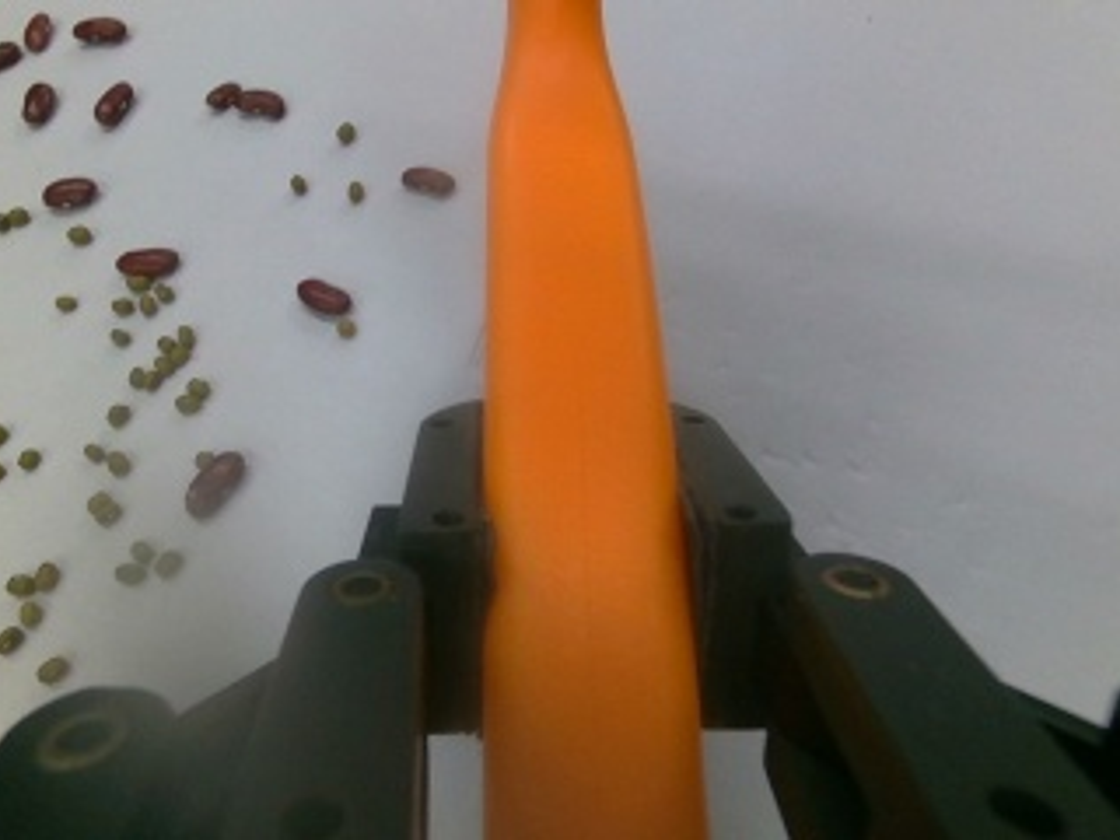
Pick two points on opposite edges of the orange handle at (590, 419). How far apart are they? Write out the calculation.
Real span ≈ 1.9 cm
Opposite edges: (487, 424), (665, 417)
Apparent span = √((665 - 487)² + (424 - 417)²) = 178 px
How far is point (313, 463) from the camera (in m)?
0.168
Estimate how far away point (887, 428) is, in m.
0.158
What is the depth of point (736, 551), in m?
0.073
